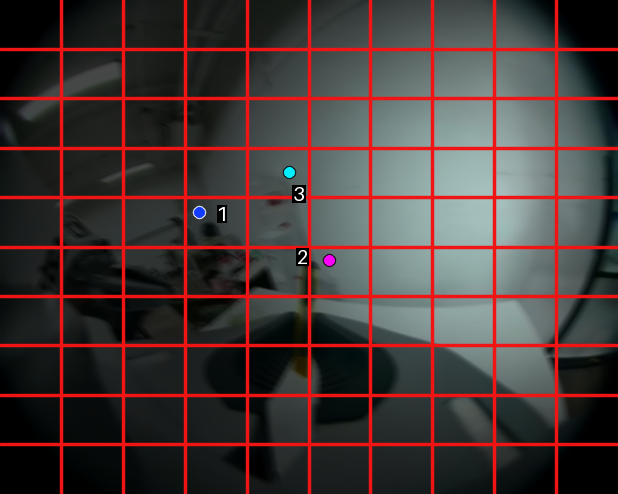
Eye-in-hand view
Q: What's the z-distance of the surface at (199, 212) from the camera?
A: Roughly 151.5 in
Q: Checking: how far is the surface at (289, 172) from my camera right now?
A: Roughly 41.5 in
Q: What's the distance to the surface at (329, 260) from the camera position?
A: Roughly 43.9 in
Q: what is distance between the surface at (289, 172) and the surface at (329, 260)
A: Roughly 29.8 in
